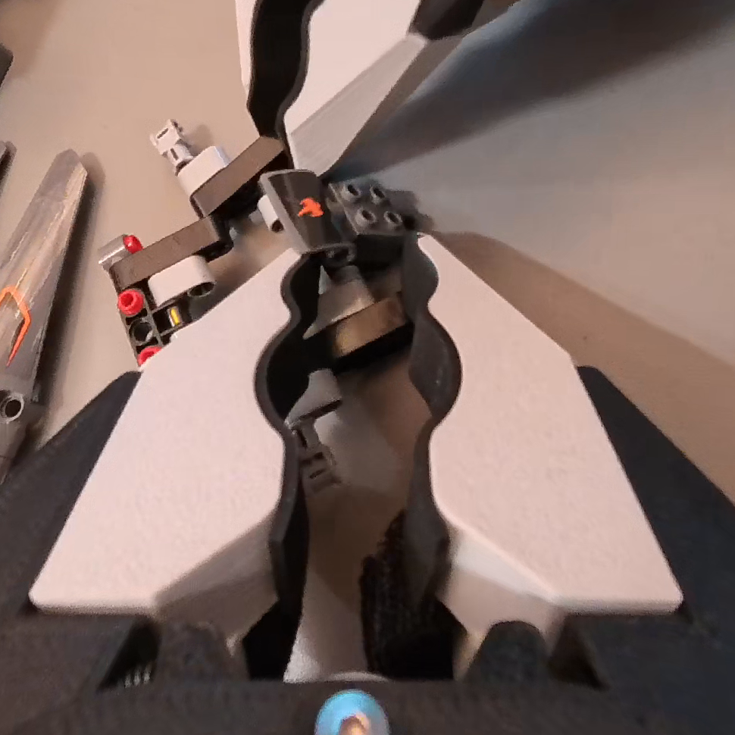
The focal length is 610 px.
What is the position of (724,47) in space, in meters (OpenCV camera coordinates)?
(0.085, -0.077, 0.140)

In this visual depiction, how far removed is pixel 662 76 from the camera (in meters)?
0.143

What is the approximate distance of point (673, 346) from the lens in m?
0.136

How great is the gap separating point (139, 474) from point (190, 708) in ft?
0.104

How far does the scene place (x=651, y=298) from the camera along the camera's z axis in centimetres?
13.8

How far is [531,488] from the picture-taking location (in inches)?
3.03

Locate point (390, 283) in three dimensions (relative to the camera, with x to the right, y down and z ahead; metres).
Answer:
(0.005, -0.022, 0.147)

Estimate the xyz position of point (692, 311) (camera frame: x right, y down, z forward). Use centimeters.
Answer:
(7.2, -1.3, 13.5)

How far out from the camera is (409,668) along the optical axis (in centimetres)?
13.9

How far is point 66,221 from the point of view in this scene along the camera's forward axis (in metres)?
0.169

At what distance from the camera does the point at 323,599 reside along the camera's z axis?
14.6 cm

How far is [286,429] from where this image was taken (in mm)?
84

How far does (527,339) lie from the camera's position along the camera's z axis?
0.100m
